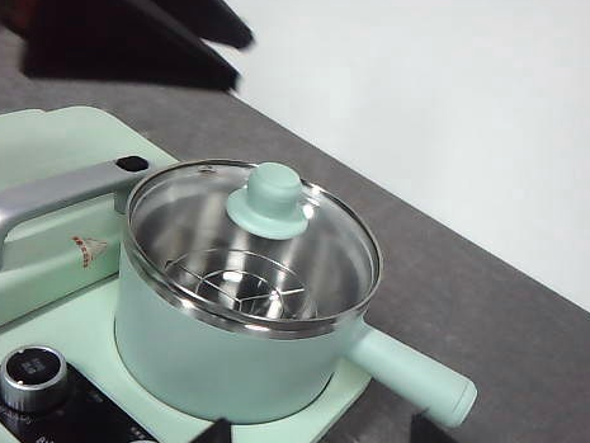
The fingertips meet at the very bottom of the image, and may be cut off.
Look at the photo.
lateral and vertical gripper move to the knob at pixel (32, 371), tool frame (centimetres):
15.6 left / 7.6 down
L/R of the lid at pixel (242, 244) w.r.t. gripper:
left
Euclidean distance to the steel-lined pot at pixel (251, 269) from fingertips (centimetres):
28.8
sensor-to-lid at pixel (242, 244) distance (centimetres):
40.1
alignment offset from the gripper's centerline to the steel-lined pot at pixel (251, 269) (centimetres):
4.8 left / 5.4 down
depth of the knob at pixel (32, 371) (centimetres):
31.0
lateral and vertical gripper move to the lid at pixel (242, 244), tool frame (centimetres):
5.4 left / 3.7 down
